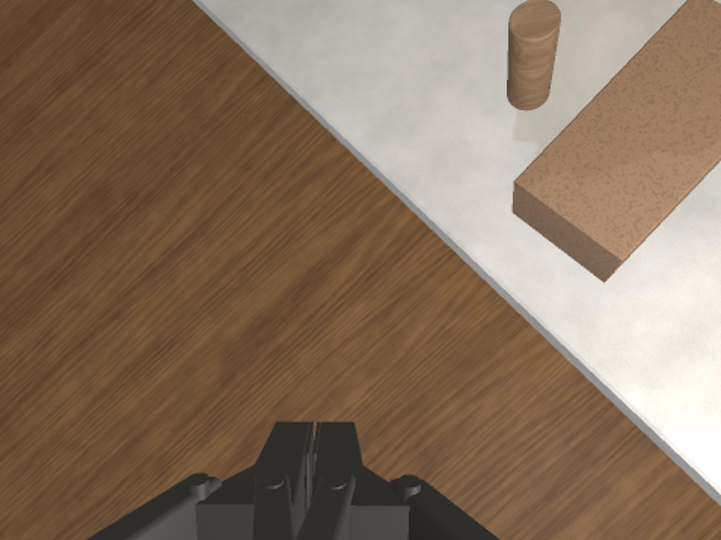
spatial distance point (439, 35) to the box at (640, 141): 16 centimetres
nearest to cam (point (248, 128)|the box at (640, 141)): The box at (640, 141)
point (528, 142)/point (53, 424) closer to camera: Point (528, 142)
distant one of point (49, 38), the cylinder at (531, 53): Point (49, 38)
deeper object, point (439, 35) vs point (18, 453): Point (18, 453)
